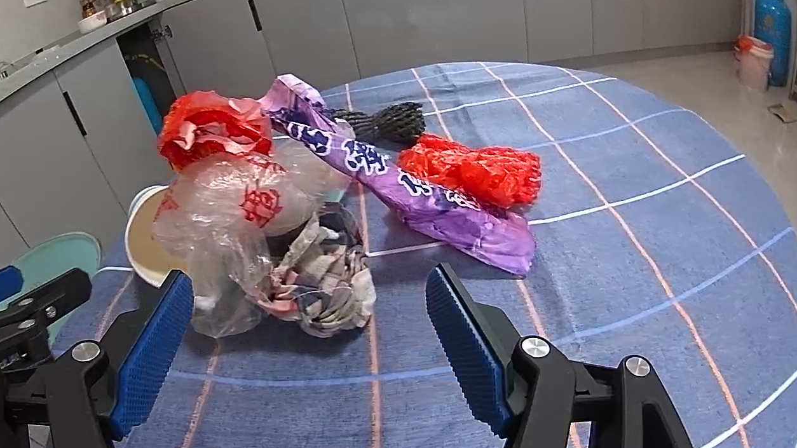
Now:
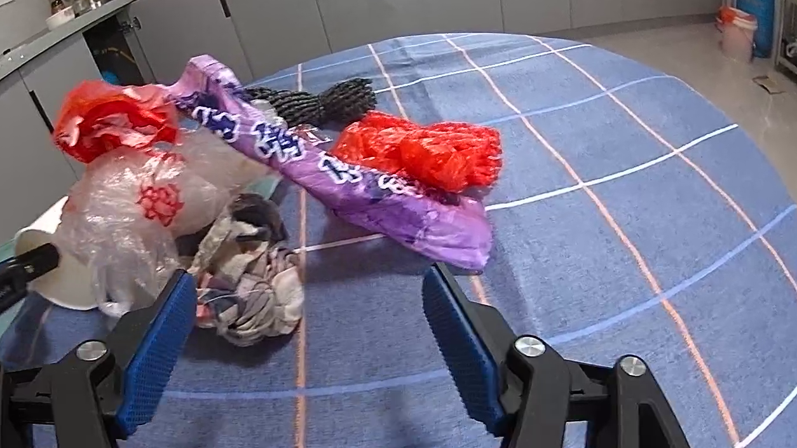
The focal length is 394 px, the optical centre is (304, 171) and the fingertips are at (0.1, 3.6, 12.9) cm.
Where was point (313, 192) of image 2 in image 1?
[390, 202]
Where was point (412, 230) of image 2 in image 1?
[471, 238]
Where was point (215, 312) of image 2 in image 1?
[302, 306]
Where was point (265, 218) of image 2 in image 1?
[343, 224]
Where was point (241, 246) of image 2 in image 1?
[323, 249]
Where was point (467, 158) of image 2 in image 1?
[517, 179]
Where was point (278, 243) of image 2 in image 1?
[354, 247]
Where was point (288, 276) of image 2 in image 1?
[364, 275]
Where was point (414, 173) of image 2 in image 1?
[471, 190]
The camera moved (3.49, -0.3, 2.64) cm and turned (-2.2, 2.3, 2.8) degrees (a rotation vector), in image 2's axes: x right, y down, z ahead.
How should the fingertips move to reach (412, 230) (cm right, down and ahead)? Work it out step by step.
Match in image 1: (471, 238)
Lens distortion: too large to triangulate
Depth by eye ≈ 18.4 cm
Right of the camera ≈ 5.3 cm
Down from the camera ≈ 2.9 cm
From the fingertips = (right, down, depth) - fingertips = (5.3, 2.9, 18.4) - (0.1, 3.6, 12.9) = (5.2, -0.7, 5.5) cm
If I closed now, would that point be between the fingertips? no
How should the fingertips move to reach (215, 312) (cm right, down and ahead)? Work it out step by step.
Match in image 1: (302, 306)
Lens distortion: too large to triangulate
Depth by eye ≈ 16.7 cm
Right of the camera ≈ -4.0 cm
Down from the camera ≈ 6.4 cm
From the fingertips = (right, down, depth) - fingertips = (-4.0, 6.4, 16.7) - (0.1, 3.6, 12.9) = (-4.1, 2.8, 3.8) cm
If I closed now, would that point be between the fingertips? no
